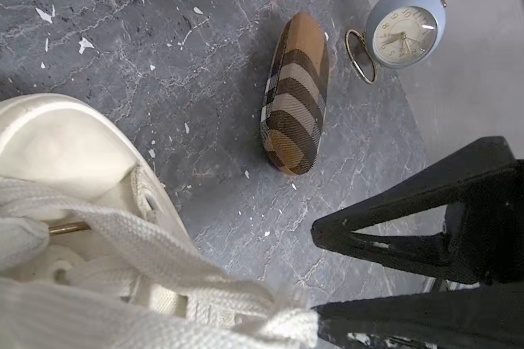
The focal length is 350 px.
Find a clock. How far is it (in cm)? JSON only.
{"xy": [408, 17], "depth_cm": 40.4}
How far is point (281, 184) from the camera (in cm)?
30.3
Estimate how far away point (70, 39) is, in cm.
20.4
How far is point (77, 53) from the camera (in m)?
0.205
